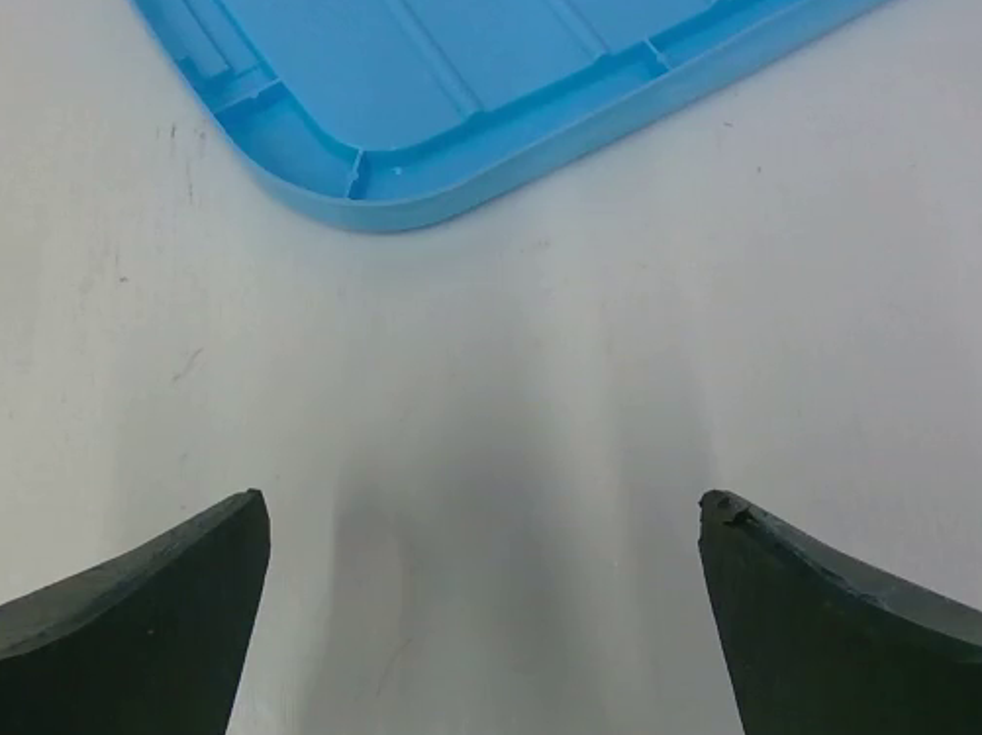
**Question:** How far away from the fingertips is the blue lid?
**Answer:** 0.129 m.

